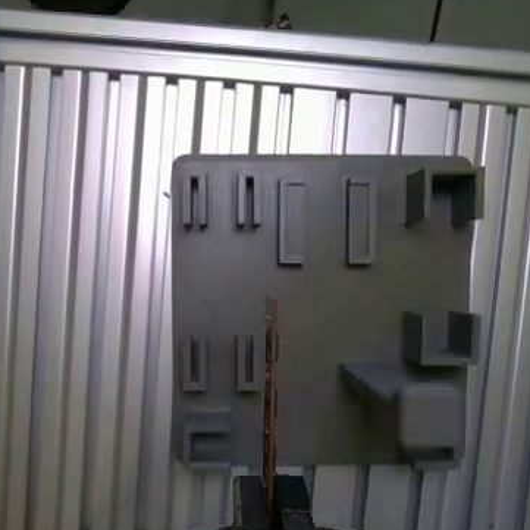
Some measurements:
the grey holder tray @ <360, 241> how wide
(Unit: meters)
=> Probably around 0.205 m.
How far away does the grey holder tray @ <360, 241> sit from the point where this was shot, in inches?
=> Close to 15.5 in.
